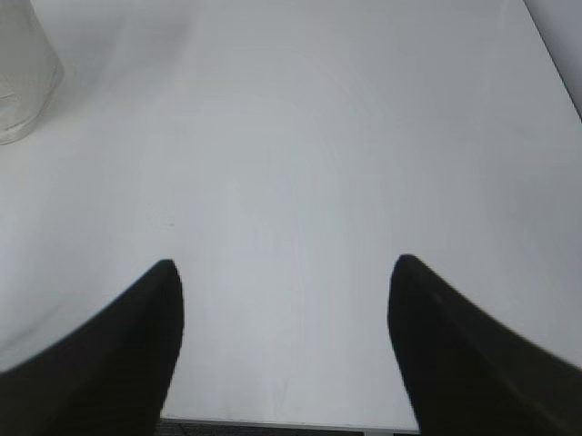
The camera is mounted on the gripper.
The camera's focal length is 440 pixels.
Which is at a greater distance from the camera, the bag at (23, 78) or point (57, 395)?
The bag at (23, 78)

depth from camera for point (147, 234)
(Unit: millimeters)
363 mm

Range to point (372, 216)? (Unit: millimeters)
372 mm

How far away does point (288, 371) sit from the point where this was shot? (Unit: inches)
11.9 in

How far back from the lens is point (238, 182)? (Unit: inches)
15.5 in

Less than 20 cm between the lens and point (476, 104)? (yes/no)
No

